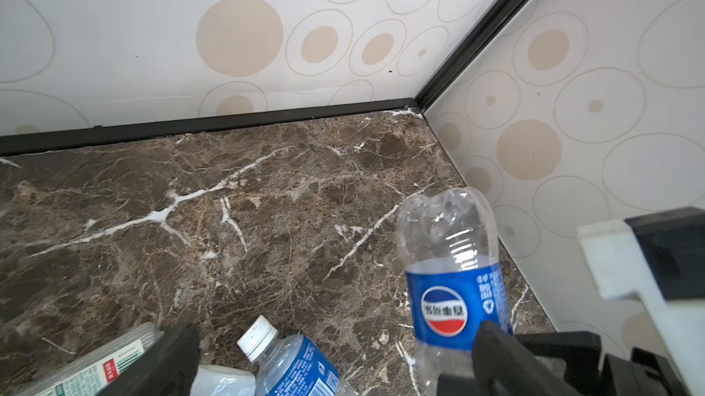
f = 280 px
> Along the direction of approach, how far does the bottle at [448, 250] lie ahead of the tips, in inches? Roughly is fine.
~3 inches
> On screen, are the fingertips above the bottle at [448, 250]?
no
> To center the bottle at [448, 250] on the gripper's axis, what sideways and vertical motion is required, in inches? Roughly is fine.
right 3 inches; down 1 inch
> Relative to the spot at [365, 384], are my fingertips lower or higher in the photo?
higher
